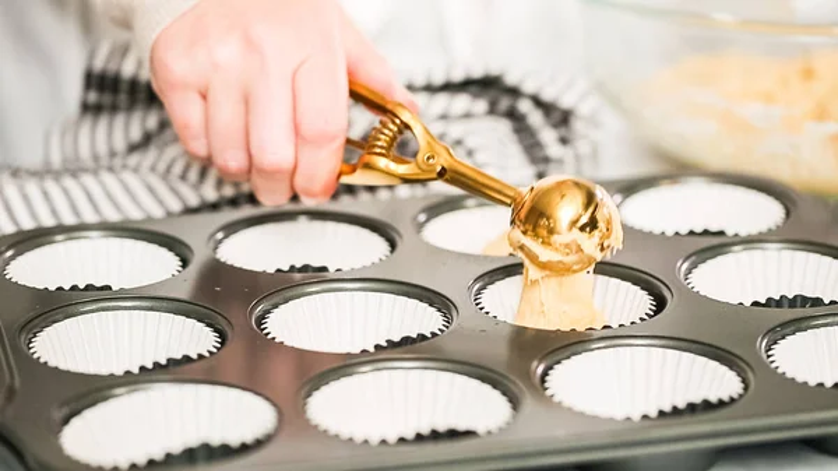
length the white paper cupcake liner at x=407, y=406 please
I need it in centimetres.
6.7 centimetres
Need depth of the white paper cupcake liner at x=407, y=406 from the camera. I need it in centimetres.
72.1 centimetres
